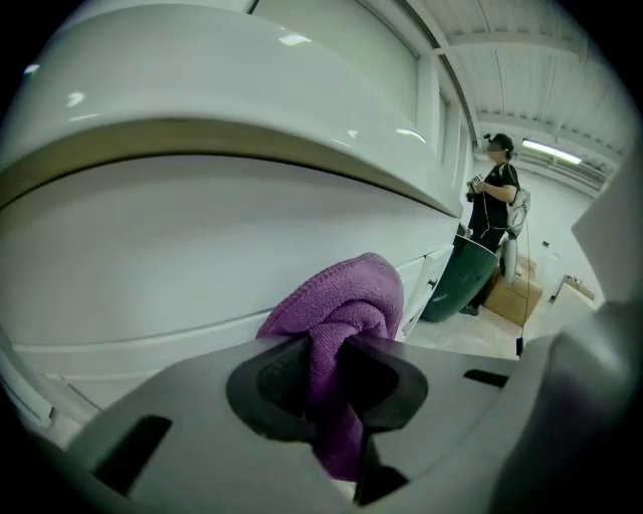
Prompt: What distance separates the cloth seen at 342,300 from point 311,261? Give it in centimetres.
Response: 3.2

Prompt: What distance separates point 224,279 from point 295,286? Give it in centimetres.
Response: 4.5

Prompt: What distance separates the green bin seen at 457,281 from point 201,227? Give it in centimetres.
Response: 102.8

